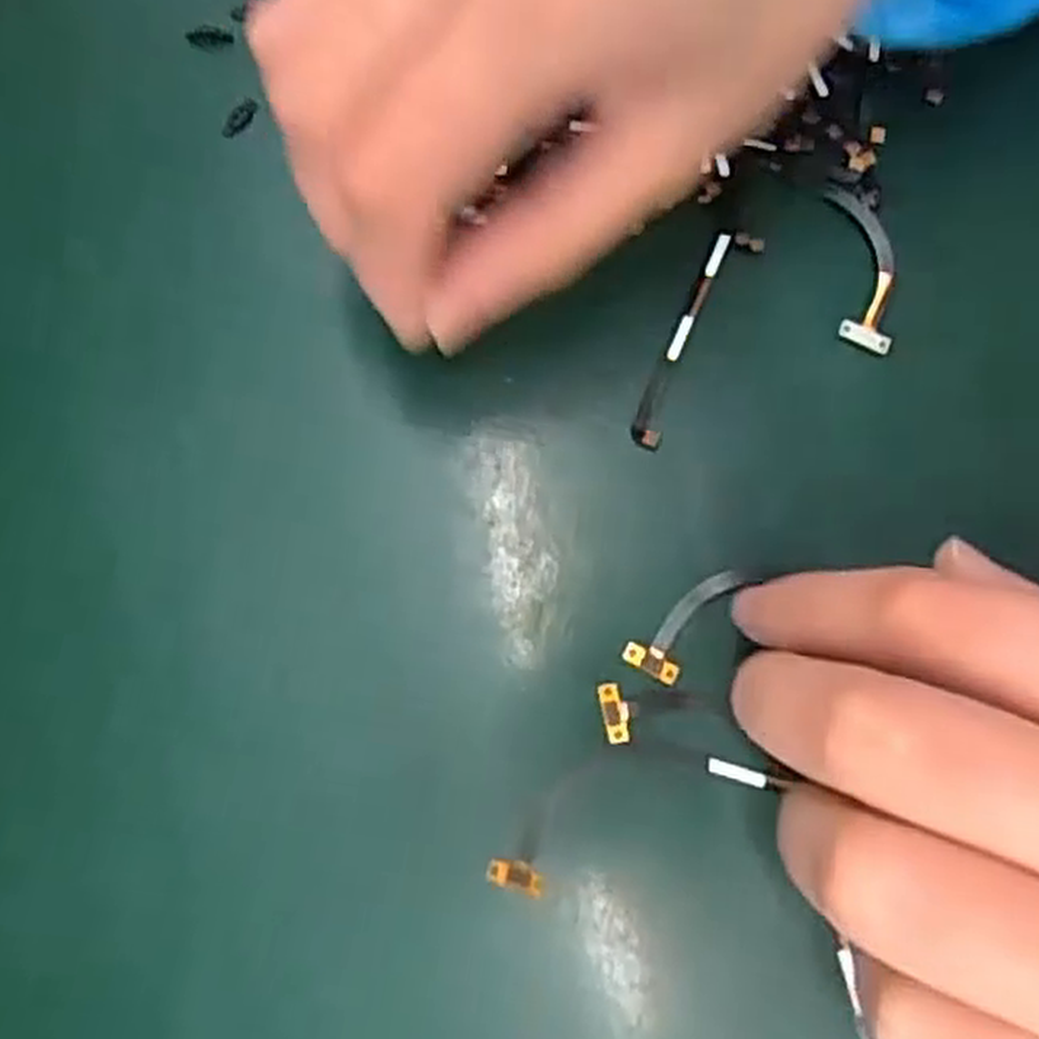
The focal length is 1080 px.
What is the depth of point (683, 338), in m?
0.224
